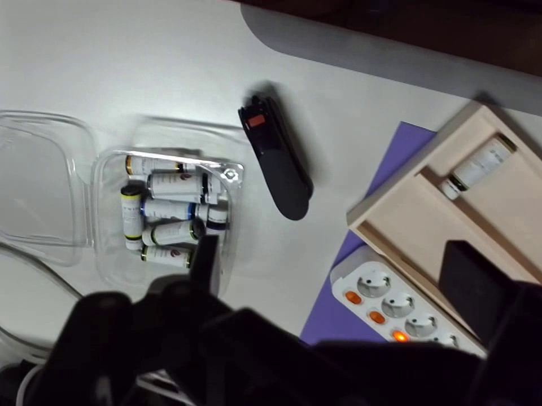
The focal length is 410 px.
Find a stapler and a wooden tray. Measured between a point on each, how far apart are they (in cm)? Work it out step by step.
Stapler: at (280, 166), depth ≈ 40.6 cm
Wooden tray: at (462, 211), depth ≈ 45.1 cm
Difference in the image plane ≈ 20.5 cm
Depth difference = 45.1 - 40.6 = 4.5 cm
Distance = √(difference in the image plane² + depth difference²) = √(20.5² + 4.5²) = 21.0 cm
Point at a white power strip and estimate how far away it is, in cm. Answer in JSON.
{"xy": [363, 271], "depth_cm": 47.9}
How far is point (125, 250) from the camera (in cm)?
52.7
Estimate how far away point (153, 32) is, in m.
0.414
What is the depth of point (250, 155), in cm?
46.3
